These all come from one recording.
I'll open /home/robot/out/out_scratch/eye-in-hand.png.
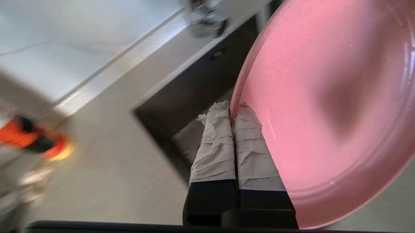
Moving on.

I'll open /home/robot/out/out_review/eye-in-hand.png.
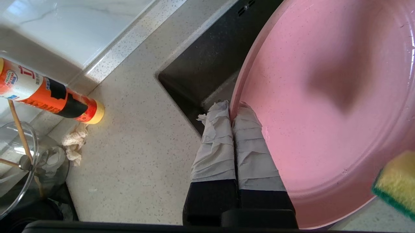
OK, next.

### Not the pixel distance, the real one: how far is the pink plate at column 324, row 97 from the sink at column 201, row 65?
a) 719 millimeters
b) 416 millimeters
b) 416 millimeters

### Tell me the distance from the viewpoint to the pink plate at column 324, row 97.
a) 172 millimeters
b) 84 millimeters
a) 172 millimeters

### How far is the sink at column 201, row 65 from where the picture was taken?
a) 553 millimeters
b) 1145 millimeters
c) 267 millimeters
a) 553 millimeters

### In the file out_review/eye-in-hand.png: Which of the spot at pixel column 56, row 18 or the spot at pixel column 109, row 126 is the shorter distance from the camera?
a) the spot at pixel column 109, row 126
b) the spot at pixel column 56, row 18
b) the spot at pixel column 56, row 18

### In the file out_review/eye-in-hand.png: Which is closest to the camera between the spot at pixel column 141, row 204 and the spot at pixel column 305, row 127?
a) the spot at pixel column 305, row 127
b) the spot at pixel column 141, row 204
a) the spot at pixel column 305, row 127

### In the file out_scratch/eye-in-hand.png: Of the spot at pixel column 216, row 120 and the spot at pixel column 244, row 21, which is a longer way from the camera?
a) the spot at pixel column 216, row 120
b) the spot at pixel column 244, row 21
b) the spot at pixel column 244, row 21

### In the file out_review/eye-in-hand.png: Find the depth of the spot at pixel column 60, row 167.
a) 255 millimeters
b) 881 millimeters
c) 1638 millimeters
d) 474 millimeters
d) 474 millimeters

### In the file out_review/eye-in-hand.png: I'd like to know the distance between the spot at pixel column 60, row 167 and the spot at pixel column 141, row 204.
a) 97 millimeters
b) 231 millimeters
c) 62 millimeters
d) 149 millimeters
b) 231 millimeters

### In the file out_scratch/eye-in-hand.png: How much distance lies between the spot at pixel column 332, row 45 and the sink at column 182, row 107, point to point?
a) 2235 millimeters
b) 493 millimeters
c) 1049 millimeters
b) 493 millimeters

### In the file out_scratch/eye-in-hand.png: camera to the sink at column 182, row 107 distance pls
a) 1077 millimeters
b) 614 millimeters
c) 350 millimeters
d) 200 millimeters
b) 614 millimeters

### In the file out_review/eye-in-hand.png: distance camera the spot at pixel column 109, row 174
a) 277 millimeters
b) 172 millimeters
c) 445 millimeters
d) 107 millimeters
c) 445 millimeters

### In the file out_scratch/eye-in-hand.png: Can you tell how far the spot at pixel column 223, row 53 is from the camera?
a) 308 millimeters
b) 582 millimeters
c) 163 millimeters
b) 582 millimeters

